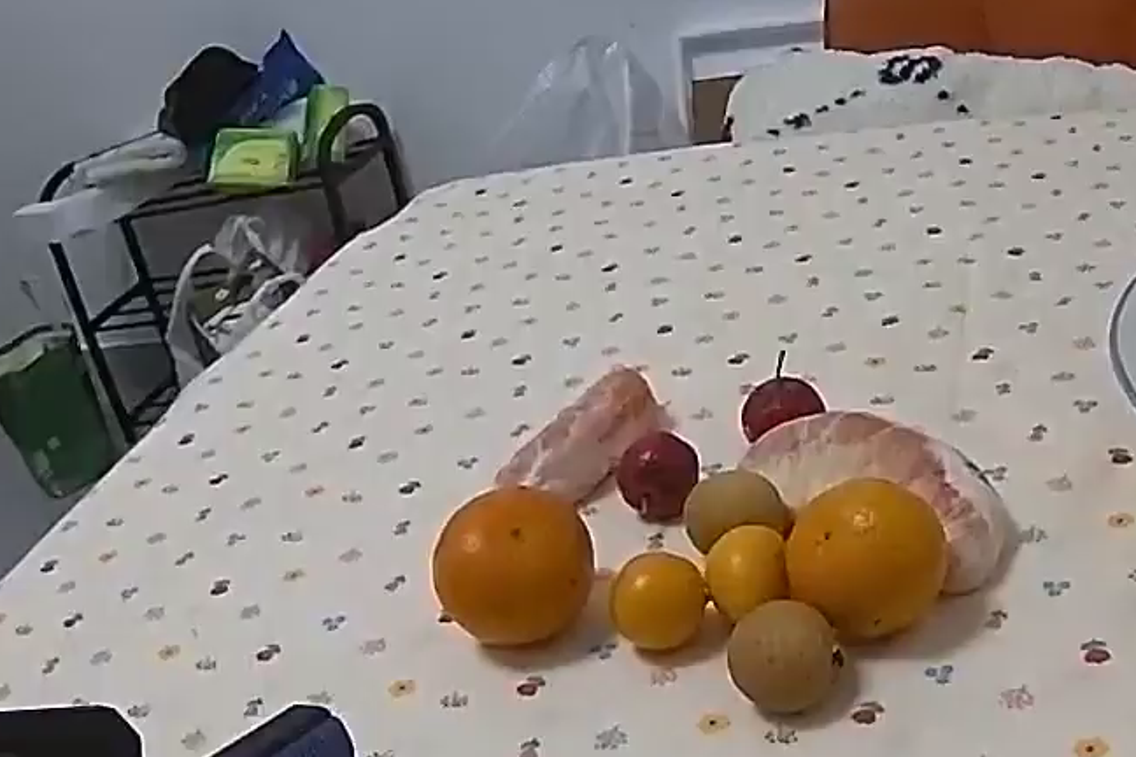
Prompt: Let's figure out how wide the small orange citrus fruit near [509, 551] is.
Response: Best guess: 0.042 m.

